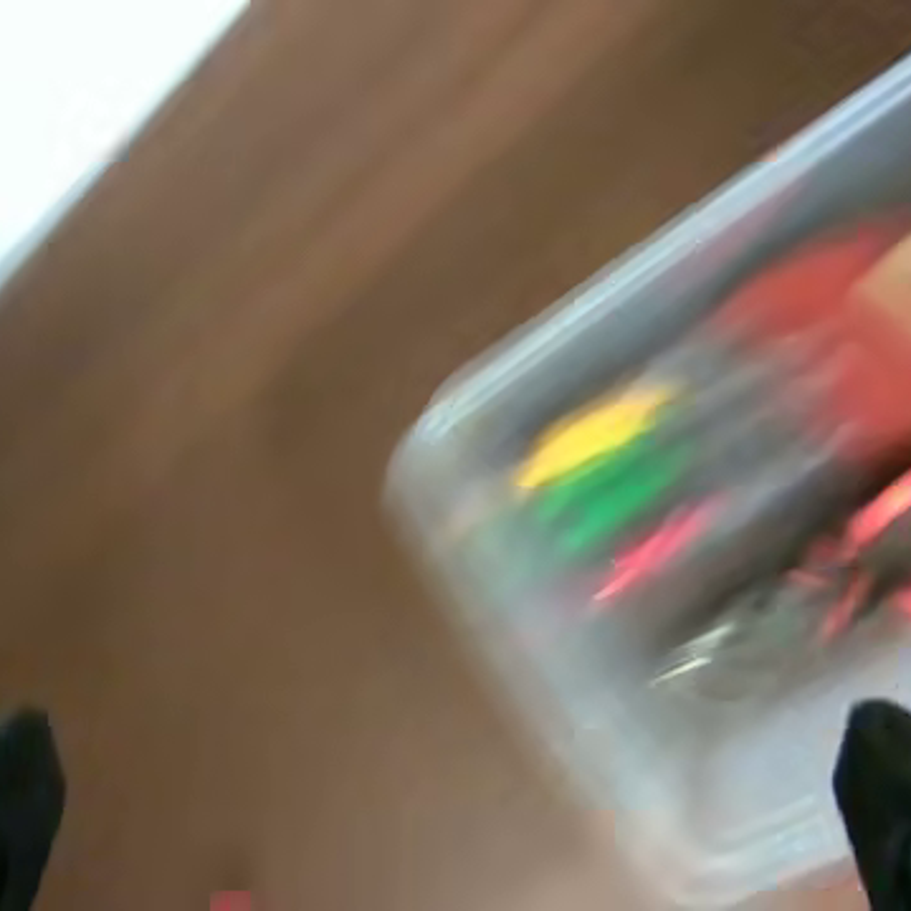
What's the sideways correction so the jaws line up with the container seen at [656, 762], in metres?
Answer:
0.09 metres to the right
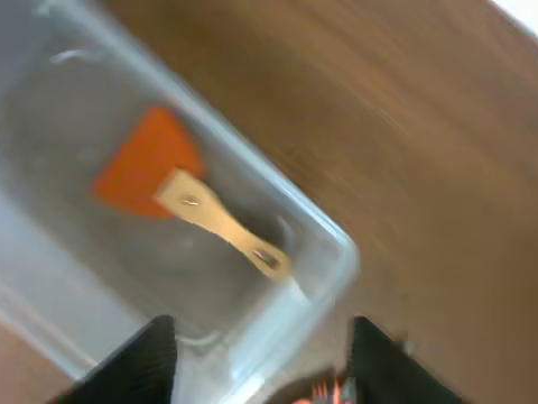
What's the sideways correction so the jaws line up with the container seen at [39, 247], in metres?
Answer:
0.20 metres to the left
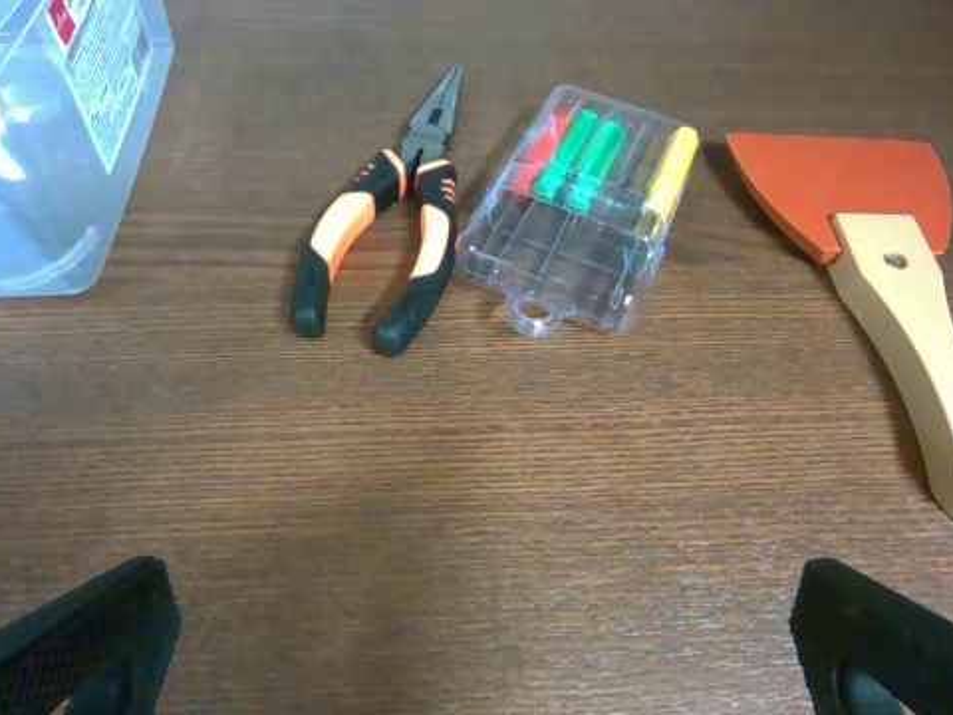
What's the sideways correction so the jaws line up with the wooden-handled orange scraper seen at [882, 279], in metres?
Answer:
0.15 metres to the right
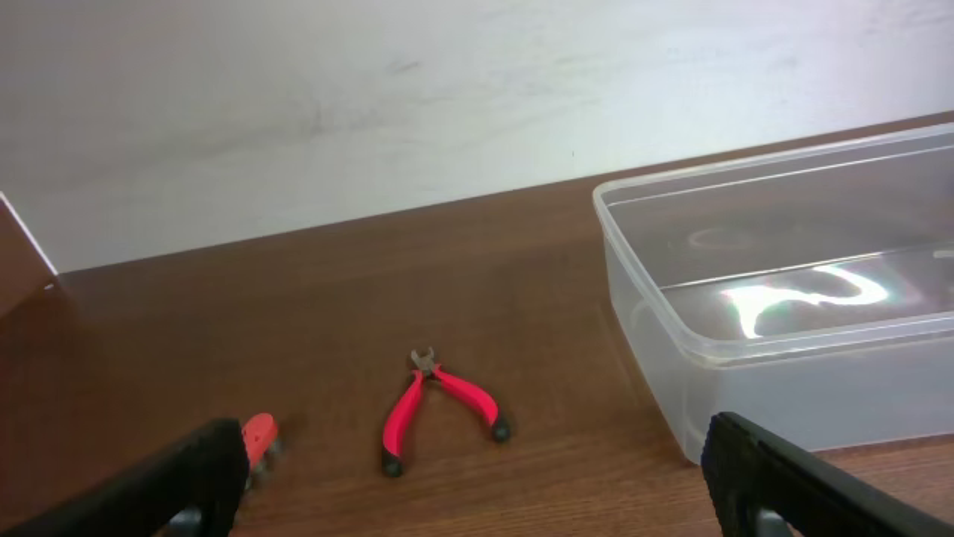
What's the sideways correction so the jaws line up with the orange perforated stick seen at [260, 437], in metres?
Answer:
0.14 metres to the left
